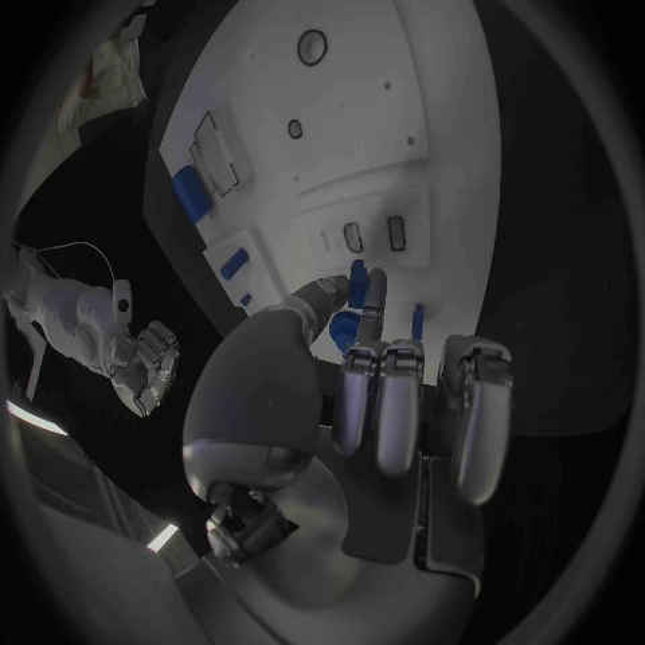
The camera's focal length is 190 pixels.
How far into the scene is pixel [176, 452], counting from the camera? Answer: Close to 78.0 cm.
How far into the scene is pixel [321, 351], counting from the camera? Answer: Close to 30.3 cm.
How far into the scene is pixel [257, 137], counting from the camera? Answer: Close to 12.6 cm.
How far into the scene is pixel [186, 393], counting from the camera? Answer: Close to 82.3 cm.
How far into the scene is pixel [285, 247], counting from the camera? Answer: Close to 19.7 cm.
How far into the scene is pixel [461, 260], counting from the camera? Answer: Close to 11.8 cm.
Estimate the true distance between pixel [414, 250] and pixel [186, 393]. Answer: Best guess: 117.3 cm.
